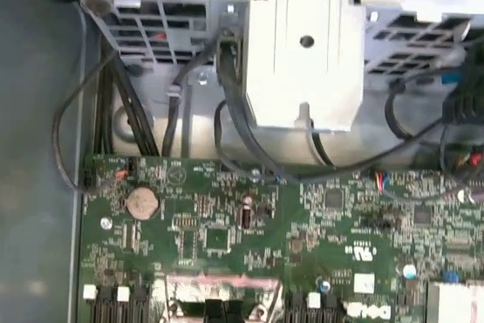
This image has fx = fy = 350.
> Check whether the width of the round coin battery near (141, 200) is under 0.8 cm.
nope
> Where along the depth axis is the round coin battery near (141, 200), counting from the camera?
21.8 cm
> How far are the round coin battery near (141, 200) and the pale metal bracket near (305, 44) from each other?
13.0 cm
